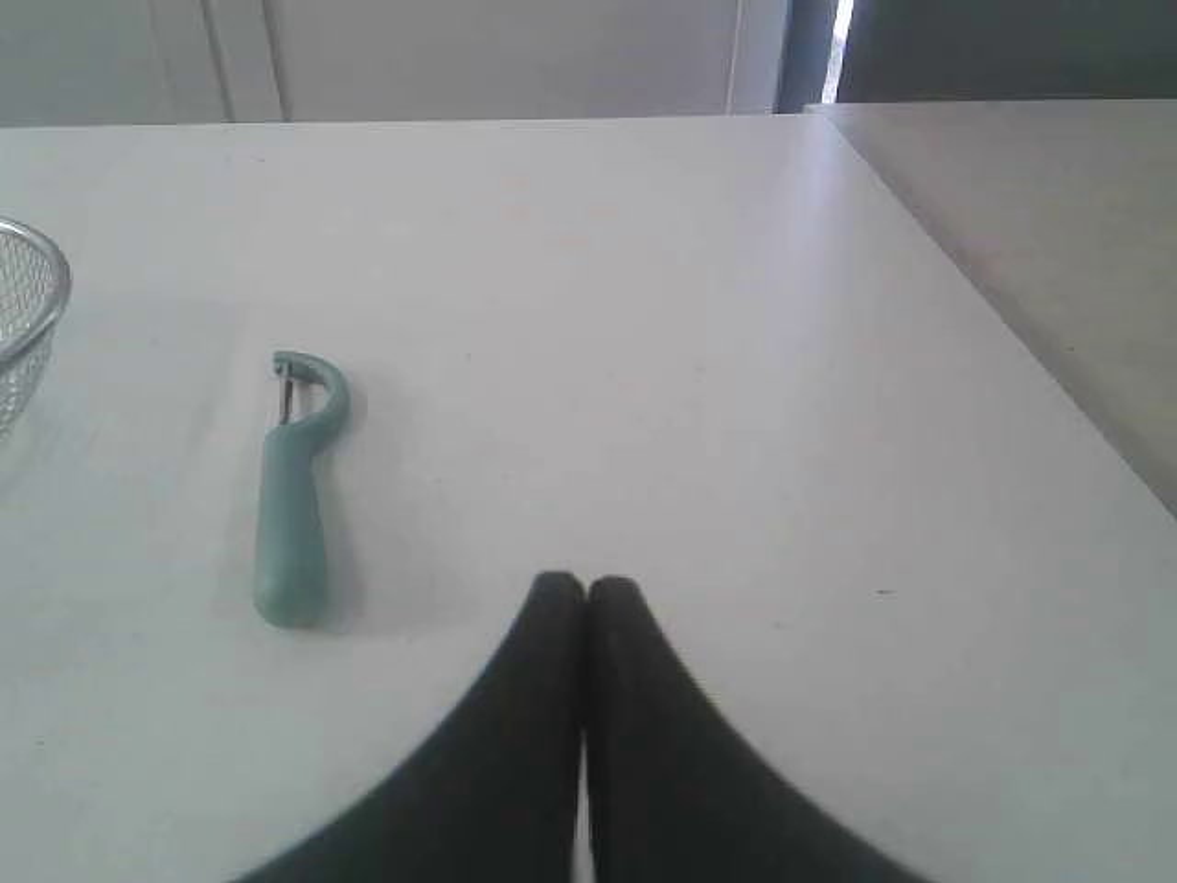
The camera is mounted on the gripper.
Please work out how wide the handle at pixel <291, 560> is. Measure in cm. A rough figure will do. ~2 cm.
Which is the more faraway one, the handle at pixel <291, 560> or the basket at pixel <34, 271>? The basket.
